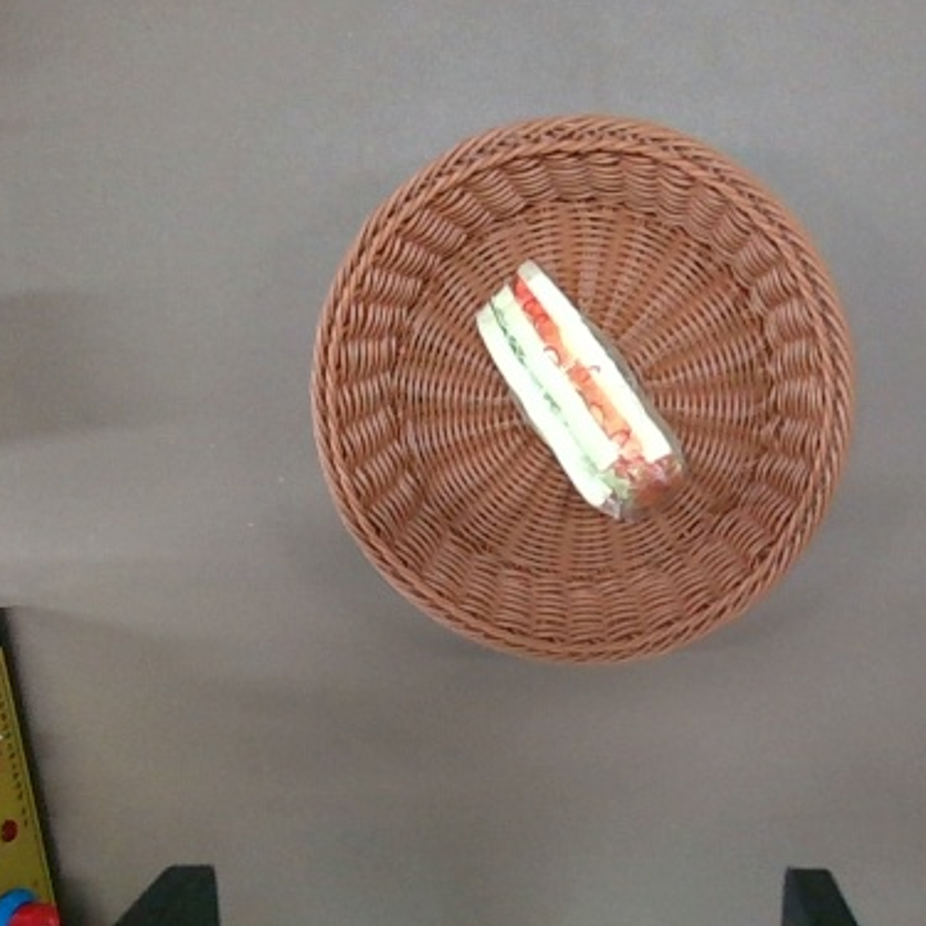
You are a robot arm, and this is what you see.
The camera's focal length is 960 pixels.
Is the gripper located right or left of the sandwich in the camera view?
left
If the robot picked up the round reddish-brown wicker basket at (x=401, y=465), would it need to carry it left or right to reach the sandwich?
right
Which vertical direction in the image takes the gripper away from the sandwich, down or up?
down
